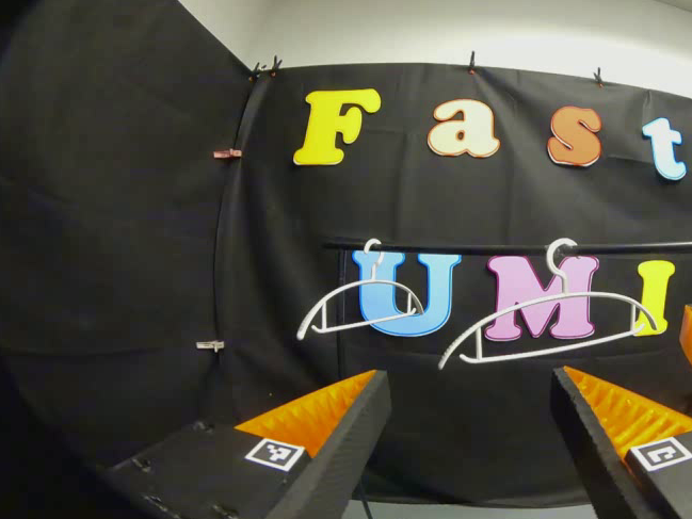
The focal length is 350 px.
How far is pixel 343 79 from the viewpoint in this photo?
1111 millimetres

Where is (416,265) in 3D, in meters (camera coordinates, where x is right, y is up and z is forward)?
(0.211, -0.023, 1.016)

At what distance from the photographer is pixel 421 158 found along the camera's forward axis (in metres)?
1.025

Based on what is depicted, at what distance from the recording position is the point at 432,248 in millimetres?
602

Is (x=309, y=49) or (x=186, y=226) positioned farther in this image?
(x=309, y=49)

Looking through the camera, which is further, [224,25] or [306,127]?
[224,25]

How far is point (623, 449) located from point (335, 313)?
1043mm

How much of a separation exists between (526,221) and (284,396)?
1.107 metres

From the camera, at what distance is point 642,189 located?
804 millimetres

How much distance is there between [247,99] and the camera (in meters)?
1.180

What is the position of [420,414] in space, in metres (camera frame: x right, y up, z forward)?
(0.196, -0.585, 1.013)

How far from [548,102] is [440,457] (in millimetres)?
1496

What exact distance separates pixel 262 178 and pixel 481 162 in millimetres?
753

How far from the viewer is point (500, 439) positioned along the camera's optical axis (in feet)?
3.060

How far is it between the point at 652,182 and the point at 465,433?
1200mm

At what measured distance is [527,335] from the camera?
91.9 cm

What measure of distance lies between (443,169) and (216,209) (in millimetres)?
791

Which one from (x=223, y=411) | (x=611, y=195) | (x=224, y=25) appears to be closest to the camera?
(x=611, y=195)

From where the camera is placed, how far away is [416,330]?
102.0 cm

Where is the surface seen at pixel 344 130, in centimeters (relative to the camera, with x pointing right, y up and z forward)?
(-2.6, 48.7, 109.1)

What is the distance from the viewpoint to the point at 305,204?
1.125m

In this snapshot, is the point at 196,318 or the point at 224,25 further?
the point at 224,25

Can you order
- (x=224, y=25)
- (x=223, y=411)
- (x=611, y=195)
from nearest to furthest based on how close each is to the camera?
1. (x=611, y=195)
2. (x=223, y=411)
3. (x=224, y=25)
